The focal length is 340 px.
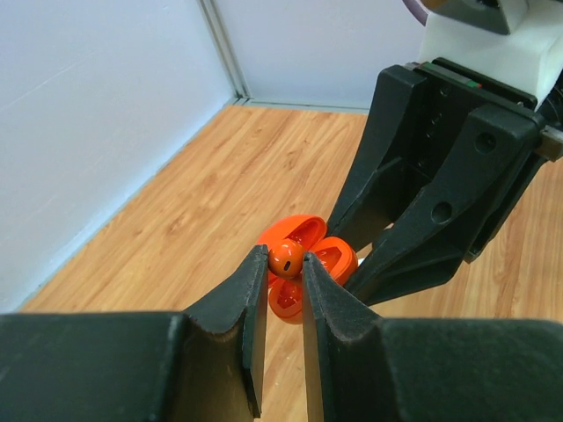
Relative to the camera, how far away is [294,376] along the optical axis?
37.0 centimetres

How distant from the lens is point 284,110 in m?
0.765

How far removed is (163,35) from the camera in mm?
698

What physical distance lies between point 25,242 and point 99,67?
1.073 feet

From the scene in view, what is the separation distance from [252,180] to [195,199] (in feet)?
0.361

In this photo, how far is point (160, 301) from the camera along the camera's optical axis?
0.487 m

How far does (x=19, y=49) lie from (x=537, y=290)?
0.755 metres

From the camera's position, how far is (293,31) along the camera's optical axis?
0.724 meters

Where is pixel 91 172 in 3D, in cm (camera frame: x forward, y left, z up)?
(63.2, 36.4, 7.7)

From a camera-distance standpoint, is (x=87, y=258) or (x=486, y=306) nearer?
(x=486, y=306)

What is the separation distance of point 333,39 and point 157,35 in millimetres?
357

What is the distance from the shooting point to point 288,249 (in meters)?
0.140

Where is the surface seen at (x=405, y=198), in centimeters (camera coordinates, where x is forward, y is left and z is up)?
(20.1, -7.0, 0.9)

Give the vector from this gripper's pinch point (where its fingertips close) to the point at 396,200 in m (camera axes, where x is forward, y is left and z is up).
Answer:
(0.053, -0.065, 0.027)

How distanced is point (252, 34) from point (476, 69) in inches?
29.03

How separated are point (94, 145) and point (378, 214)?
605 mm

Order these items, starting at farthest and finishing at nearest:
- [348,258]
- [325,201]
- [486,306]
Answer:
[325,201]
[486,306]
[348,258]

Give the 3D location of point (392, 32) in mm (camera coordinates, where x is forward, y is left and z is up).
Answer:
(630, -196, 335)

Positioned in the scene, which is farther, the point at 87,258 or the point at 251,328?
the point at 87,258

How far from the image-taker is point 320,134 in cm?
66.7

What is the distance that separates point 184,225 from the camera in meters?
0.585

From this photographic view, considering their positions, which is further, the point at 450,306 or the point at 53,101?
the point at 53,101

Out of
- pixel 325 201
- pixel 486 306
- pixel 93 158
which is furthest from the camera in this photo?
pixel 93 158

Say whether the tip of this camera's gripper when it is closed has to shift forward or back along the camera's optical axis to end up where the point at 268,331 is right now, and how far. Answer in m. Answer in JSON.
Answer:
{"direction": "forward", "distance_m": 0.264}

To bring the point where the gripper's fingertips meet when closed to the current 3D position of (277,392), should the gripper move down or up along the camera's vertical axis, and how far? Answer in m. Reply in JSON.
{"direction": "down", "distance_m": 0.171}

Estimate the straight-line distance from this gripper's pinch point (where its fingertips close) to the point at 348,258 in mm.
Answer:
33

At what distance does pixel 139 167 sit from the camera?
2.351 ft
